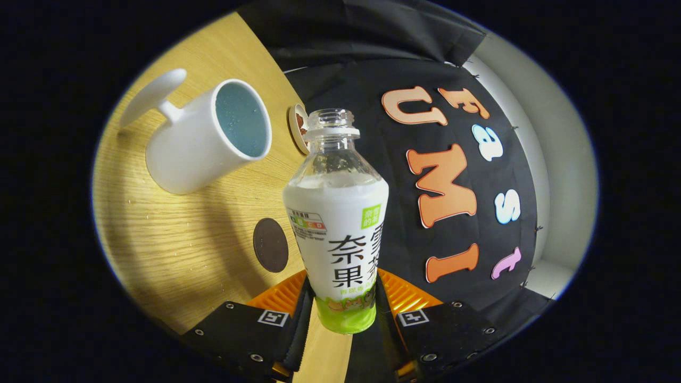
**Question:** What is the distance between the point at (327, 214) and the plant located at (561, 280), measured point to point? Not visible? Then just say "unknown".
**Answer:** unknown

